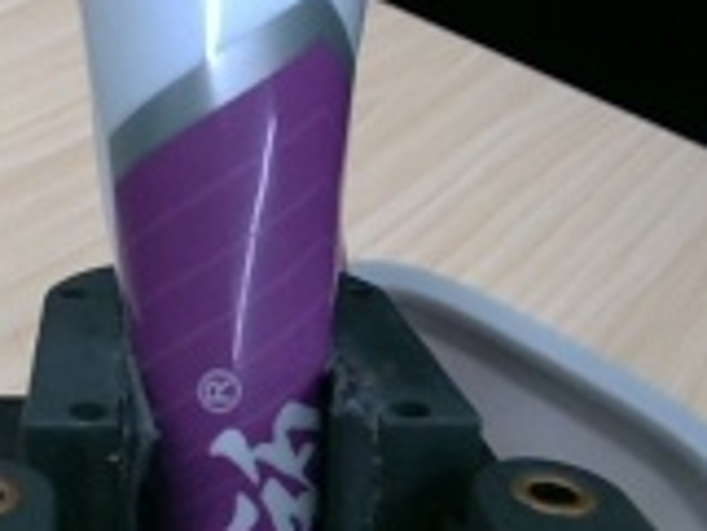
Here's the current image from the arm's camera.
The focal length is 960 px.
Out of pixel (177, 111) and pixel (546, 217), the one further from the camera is pixel (546, 217).
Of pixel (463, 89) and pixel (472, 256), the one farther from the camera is pixel (463, 89).
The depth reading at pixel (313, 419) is 9.0 centimetres.
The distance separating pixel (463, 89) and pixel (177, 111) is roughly 35.9 centimetres.
